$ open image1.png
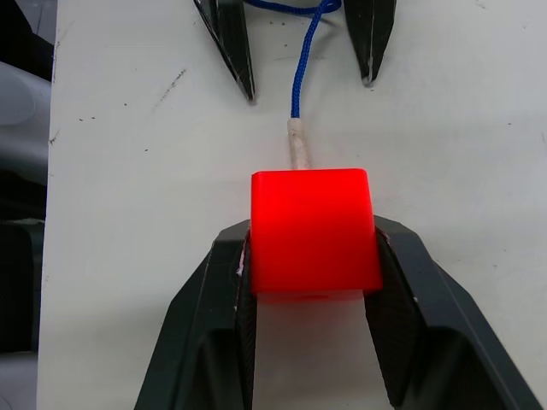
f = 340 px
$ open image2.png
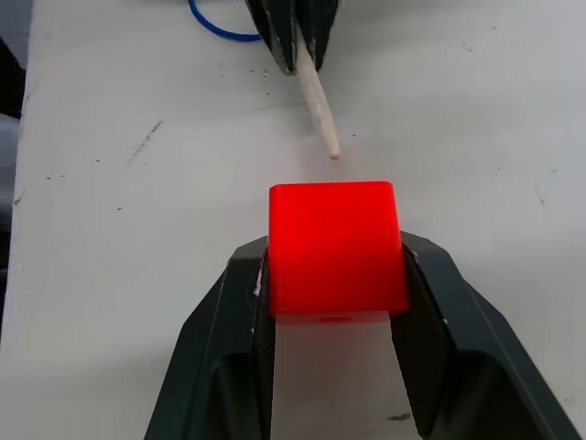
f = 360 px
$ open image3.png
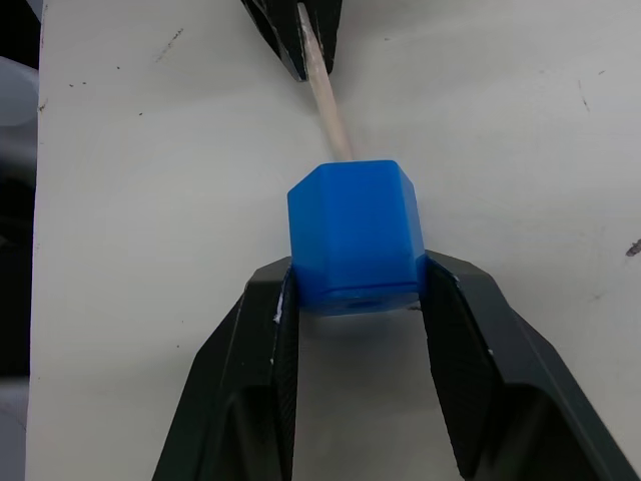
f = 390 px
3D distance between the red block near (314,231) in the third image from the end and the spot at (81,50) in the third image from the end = 0.117m.
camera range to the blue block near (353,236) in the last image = 0.080m.
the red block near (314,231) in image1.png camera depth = 0.076m.
